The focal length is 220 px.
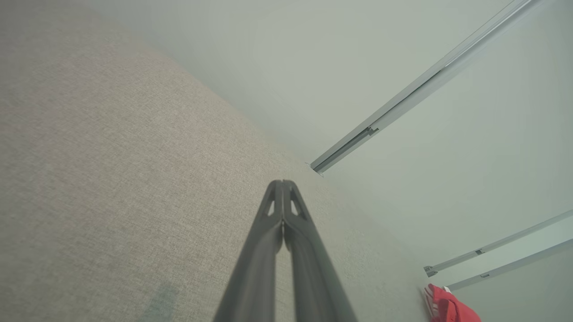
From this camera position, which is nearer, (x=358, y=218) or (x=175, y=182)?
(x=175, y=182)

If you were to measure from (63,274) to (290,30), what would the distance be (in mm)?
654

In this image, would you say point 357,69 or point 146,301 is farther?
point 357,69

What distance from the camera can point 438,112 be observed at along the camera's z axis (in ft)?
2.38

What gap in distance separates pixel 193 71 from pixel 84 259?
2.047 feet

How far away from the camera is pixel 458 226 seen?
40.77 inches

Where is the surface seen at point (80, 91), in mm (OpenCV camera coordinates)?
(-213, -83, 216)

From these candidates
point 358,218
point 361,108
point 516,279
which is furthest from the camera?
point 516,279

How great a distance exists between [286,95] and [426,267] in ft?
4.11

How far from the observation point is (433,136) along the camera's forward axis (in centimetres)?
77.6

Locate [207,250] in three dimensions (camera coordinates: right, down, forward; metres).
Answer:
(-0.076, 0.076, 0.207)

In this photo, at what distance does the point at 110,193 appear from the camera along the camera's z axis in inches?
7.02

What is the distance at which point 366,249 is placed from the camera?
1.451 ft

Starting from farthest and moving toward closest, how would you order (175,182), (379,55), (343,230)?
(379,55) → (343,230) → (175,182)

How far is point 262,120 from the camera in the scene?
73.5cm

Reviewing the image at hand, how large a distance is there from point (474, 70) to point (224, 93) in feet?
2.53

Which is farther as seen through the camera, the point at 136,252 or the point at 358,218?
the point at 358,218

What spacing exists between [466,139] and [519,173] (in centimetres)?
33.4

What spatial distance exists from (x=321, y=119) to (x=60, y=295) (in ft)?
2.33

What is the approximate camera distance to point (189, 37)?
1.924ft

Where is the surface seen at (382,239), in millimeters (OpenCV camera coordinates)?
(241, 173, 547)

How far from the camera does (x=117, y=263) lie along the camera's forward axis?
0.15 metres

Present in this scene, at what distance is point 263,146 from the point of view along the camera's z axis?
41.1cm
